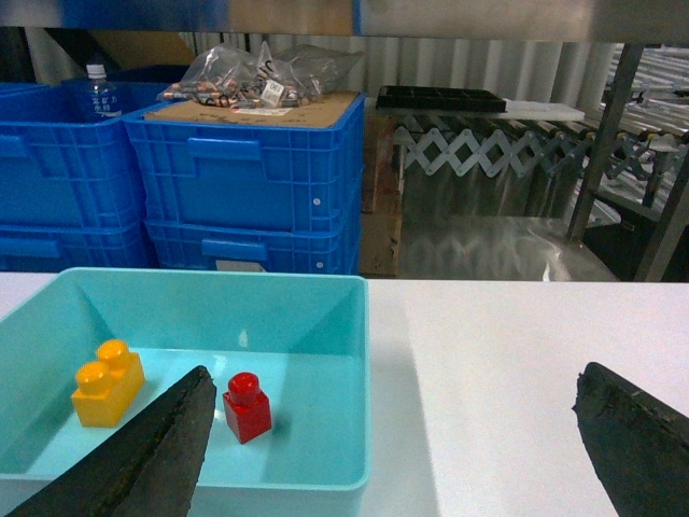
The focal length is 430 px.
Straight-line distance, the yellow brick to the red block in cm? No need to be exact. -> 13
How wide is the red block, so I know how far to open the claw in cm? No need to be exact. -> 4
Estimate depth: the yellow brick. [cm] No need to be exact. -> 38
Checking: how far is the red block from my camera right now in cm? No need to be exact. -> 37
